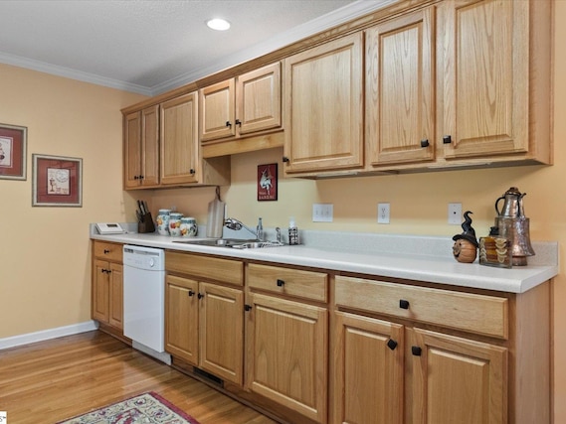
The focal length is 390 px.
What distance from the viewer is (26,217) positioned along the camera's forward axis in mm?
3338

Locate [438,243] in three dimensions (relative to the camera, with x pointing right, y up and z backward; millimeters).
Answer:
(792, -162, -2001)

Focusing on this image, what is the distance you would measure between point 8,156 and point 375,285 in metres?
3.18

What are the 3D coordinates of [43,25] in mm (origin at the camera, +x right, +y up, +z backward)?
(-1631, 1273, -2695)

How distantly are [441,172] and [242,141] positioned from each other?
131 cm

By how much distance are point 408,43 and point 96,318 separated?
340 cm

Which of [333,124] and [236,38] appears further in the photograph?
[236,38]

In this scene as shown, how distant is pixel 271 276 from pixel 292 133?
854 mm

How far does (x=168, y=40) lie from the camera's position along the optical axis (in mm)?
2893

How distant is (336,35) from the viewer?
83.2 inches

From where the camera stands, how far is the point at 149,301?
111 inches

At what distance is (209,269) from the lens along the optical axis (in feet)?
7.84

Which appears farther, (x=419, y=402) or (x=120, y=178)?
(x=120, y=178)

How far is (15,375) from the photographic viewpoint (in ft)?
8.81

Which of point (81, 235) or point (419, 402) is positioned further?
point (81, 235)

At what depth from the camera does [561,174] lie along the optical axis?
1.67 m

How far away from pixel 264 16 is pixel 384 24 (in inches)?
37.6

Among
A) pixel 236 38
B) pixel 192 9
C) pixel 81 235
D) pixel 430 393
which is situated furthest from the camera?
pixel 81 235

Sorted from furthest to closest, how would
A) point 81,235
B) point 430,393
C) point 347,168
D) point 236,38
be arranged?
point 81,235
point 236,38
point 347,168
point 430,393

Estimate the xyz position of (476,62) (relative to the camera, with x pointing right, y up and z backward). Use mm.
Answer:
(804, 622, -1624)

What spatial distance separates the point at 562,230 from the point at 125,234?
10.9ft

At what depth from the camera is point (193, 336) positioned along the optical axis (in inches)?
98.6

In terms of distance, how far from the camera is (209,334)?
2.39 meters
